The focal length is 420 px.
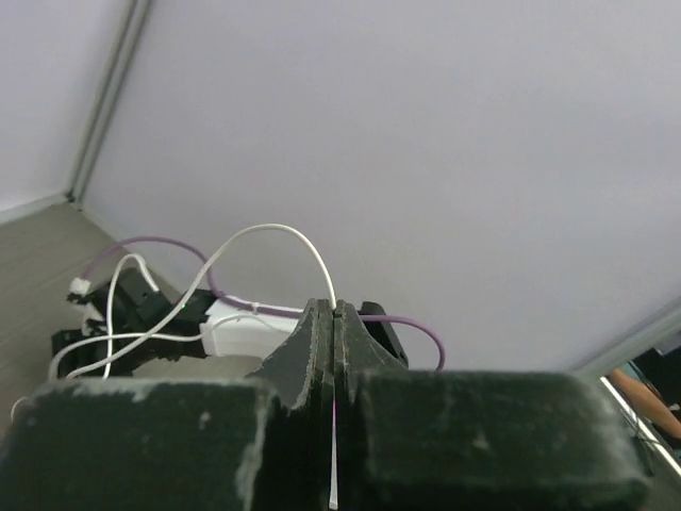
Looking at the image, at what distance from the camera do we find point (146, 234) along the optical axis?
929 mm

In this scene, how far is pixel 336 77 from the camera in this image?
2.245 ft

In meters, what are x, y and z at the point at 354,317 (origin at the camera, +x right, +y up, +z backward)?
(0.004, -0.017, -0.122)

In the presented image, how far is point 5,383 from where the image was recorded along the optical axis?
598 mm

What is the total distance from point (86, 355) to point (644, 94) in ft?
2.748

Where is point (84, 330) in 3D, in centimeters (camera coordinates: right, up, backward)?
(-34.6, -9.8, -55.7)

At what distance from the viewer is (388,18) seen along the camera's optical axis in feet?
2.066

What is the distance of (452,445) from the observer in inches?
1.22

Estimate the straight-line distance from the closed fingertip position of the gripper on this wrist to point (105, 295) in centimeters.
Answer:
45.6

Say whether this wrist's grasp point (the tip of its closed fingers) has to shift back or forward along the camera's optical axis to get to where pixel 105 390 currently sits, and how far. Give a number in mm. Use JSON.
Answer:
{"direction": "back", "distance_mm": 115}

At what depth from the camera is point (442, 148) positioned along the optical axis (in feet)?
2.238

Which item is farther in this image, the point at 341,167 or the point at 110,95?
the point at 110,95

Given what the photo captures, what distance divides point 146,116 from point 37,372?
1.614 feet

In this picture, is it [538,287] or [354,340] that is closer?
[354,340]

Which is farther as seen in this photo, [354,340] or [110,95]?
[110,95]

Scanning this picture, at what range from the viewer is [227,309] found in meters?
0.505

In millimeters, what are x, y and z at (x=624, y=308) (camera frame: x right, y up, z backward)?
(480, -86, -703)

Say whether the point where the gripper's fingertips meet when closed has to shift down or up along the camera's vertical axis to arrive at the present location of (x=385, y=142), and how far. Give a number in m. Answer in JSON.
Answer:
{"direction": "up", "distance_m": 0.213}

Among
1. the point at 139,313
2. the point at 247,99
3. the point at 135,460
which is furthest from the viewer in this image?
the point at 247,99

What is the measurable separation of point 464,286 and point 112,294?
56.9 centimetres

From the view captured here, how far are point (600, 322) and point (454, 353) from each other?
26.3 centimetres

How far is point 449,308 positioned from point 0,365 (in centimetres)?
73.4

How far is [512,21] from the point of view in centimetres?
58.8

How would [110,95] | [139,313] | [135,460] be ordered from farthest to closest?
[110,95], [139,313], [135,460]

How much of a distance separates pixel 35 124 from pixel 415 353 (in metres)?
0.819

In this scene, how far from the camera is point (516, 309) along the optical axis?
2.479 feet

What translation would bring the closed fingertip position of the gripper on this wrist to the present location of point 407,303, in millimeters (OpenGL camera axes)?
(131, -72, -666)
